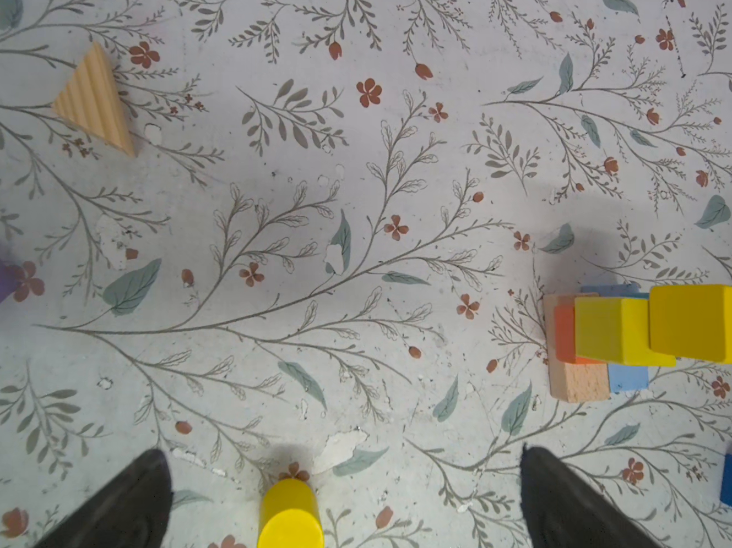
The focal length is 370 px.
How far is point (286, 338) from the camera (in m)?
0.204
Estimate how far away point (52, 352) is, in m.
0.183
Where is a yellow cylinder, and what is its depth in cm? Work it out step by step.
Pixel: (290, 531)
Opposite edges: (259, 532), (323, 532)
Apparent size = 323 - 259 = 64 px
Physical size ~ 2.8 cm
Distance from the camera = focal length * physical size / apparent size = 370 * 2.8 / 64 = 16.2 cm
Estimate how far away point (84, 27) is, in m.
0.202
